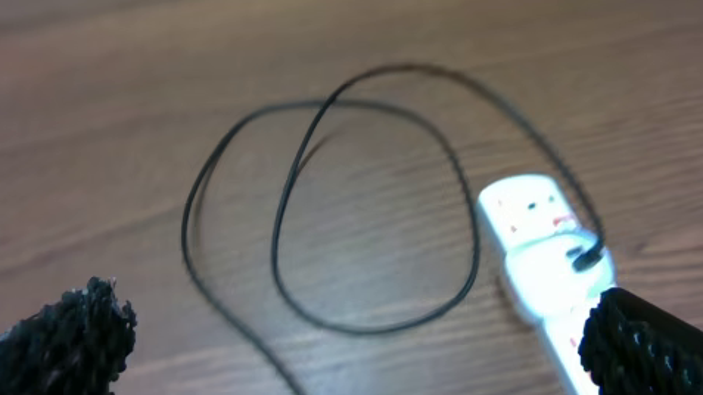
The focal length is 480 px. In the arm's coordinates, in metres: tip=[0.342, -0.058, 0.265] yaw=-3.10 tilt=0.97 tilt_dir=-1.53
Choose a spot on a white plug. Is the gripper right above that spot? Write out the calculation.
White plug: pixel (541, 239)
Spot straight below the gripper: (365, 389)
Offset right in the image ≈ 0.122 m
Offset up in the image ≈ 0.091 m
Image right, in the arm's axes = (cos(yaw), sin(yaw)) = (cos(-3.10), sin(-3.10)) = (-0.999, -0.042)
Image up, in the arm's axes = (-sin(yaw), cos(yaw)) = (0.042, -0.999)
Move = offset right · image right + offset up · image up = 0.122 · (-0.999, -0.042) + 0.091 · (0.042, -0.999) = (-0.118, -0.096) m
New position = tip + move = (0.342, -0.058) + (-0.118, -0.096) = (0.224, -0.154) m
Length of the move = √((-0.118)² + (-0.096)²) = 0.152 m
Lined up (within 0.02 m)? 0.152 ≥ 0.02, so no
